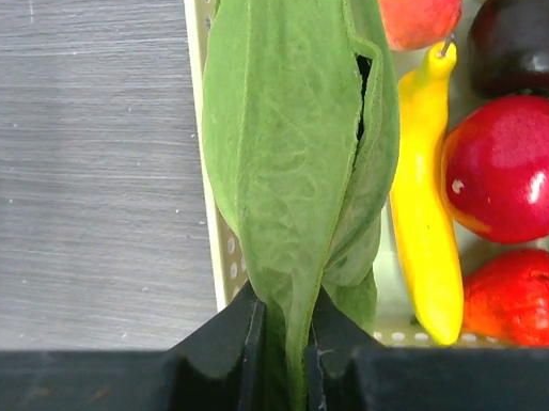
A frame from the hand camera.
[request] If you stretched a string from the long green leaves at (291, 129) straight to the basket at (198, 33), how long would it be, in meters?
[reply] Around 0.12 m.
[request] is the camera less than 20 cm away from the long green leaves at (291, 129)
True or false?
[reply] True.
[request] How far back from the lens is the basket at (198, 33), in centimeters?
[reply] Roughly 21 cm.
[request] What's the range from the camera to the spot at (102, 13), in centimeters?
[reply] Around 31 cm.
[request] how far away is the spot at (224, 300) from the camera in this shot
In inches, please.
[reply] 9 in or so.
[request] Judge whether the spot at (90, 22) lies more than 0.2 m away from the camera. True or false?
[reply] True.
